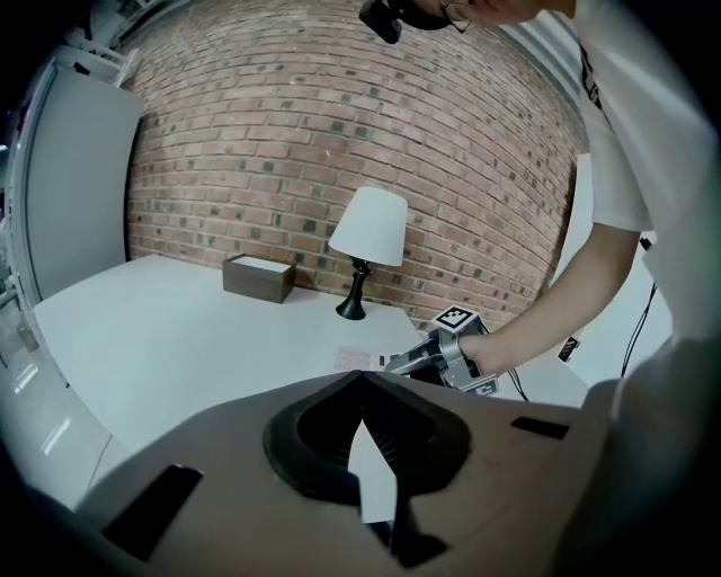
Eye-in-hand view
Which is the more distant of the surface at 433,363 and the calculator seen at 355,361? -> The calculator seen at 355,361 is farther.
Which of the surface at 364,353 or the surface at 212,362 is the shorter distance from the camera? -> The surface at 212,362 is closest.
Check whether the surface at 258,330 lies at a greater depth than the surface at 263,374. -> Yes.
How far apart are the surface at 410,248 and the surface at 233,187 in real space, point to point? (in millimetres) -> 677 millimeters or so.
